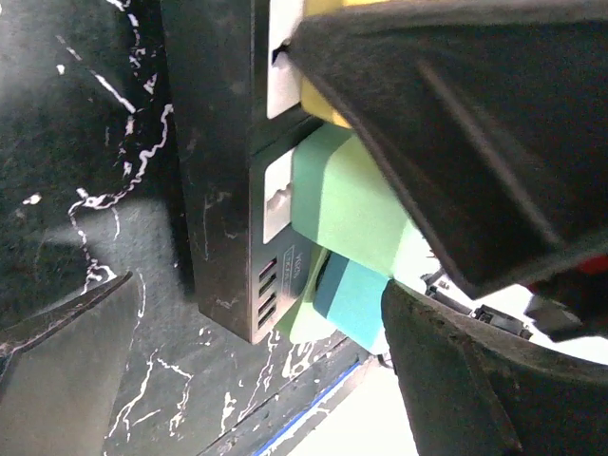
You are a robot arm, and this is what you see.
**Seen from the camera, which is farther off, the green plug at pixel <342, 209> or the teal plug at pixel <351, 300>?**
the teal plug

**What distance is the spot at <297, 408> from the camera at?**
15.6 inches

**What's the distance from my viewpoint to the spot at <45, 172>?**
4.6 inches

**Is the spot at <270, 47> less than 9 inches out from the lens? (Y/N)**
Y

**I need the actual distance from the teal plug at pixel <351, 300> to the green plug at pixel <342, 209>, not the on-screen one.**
3.4 inches

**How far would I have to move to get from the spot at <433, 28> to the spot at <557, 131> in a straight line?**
1.2 inches

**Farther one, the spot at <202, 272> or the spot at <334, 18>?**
the spot at <202, 272>

